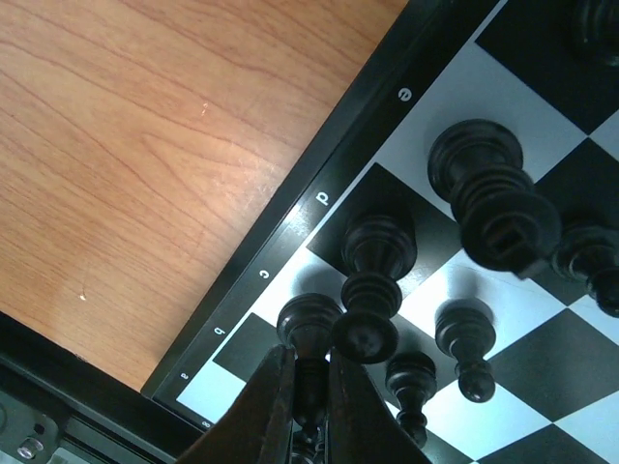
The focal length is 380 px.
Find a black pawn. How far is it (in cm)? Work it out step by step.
Position in the image: (465, 335)
Endpoints: (450, 307), (493, 391)
Apparent span = sqrt((493 - 450)**2 + (391 - 307)**2) = 94 px
Actual span ~ 2.4 cm
Distance from the camera = focal length * actual span / apparent span = 380 * 2.4 / 94 = 9.7 cm
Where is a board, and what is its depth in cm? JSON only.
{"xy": [497, 62], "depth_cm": 7.6}
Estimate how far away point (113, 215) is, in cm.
13.8
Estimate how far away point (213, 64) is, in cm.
10.5
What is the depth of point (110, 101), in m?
0.117
